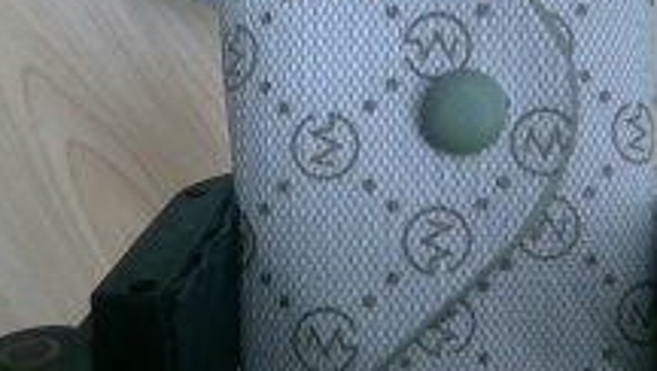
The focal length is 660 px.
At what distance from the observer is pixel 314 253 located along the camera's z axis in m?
0.078

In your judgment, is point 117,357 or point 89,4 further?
point 89,4

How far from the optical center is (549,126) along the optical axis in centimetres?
7.5

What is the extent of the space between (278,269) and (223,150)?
0.590 feet

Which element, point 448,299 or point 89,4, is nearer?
point 448,299

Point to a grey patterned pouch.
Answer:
(433, 101)

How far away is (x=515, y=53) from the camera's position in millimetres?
75

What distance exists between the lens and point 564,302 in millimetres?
77

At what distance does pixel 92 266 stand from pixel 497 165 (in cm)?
20.3

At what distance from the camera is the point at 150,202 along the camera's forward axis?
25.0 cm

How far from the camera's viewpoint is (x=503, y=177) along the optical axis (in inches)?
2.98

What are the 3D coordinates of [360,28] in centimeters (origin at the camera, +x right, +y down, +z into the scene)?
(0.4, -1.8, 7.6)

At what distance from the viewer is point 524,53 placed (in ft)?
0.245

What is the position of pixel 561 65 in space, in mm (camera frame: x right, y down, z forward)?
(27, -14, 75)

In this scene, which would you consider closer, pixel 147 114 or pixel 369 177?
pixel 369 177

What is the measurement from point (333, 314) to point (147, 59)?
0.189 metres

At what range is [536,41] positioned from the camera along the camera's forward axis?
75mm

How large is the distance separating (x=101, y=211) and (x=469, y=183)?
0.196 meters
